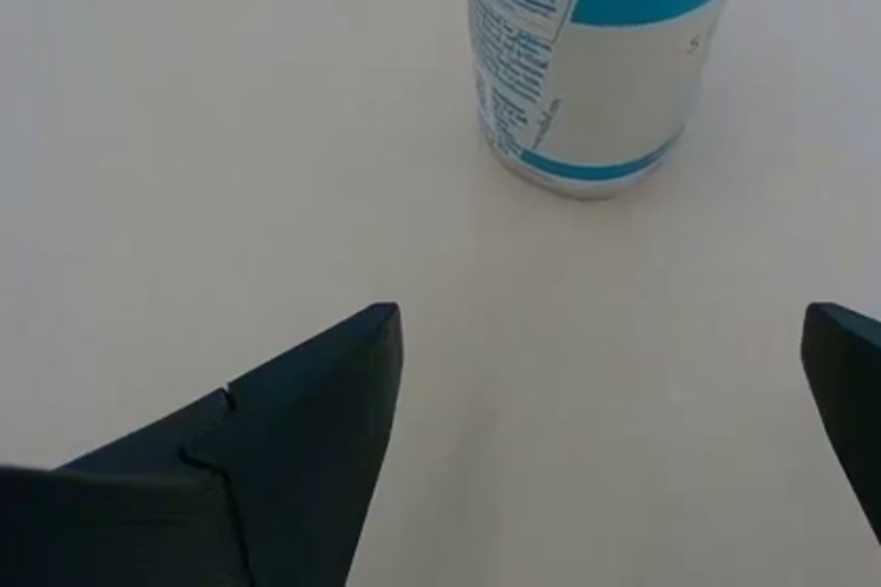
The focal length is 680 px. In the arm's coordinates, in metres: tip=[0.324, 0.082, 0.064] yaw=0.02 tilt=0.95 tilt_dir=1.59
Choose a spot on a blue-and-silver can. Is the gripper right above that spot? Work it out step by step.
Blue-and-silver can: pixel (596, 3)
Spot straight below the gripper: (589, 423)
Offset right in the image ≈ -0.001 m
Offset up in the image ≈ 0.048 m
Image right, in the arm's axes = (cos(yaw), sin(yaw)) = (cos(0.02), sin(0.02)) = (1.000, 0.020)
Image up, in the arm's axes = (-sin(yaw), cos(yaw)) = (-0.020, 1.000)
Move = offset right · image right + offset up · image up = -0.001 · (1.000, 0.020) + 0.048 · (-0.020, 1.000) = (-0.002, 0.048) m
Target = tip + move = (0.324, 0.082) + (-0.002, 0.048) = (0.322, 0.130) m
Distance to move = √((-0.002)² + 0.048²) = 0.048 m
Lined up (within 0.02 m)? 0.048 ≥ 0.02, so no
